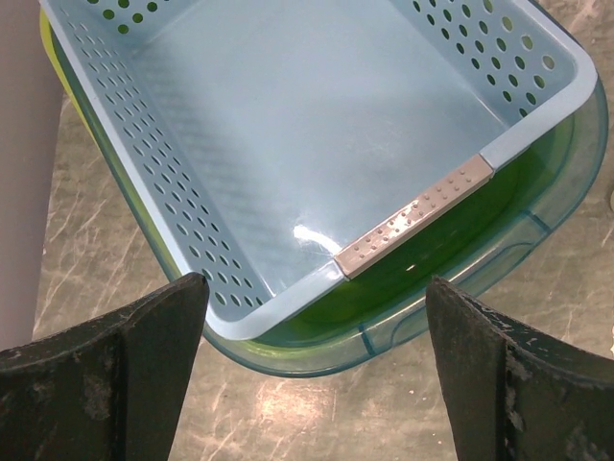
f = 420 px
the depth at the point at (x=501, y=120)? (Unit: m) 0.260 m
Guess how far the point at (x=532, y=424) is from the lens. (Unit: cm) 6.8 cm
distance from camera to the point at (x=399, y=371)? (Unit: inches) 13.1 in
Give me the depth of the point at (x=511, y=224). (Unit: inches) 7.6 in
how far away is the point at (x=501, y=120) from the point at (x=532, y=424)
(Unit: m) 0.235 m
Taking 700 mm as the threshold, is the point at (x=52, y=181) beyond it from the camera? no
